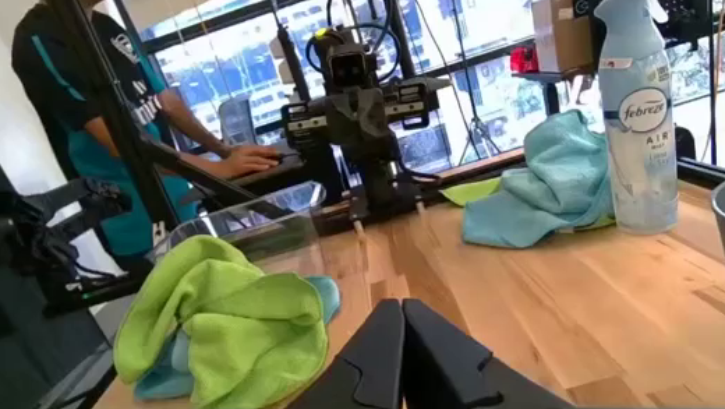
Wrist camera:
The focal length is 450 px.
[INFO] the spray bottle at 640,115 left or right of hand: Right.
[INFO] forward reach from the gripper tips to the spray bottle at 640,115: 0.340 metres.
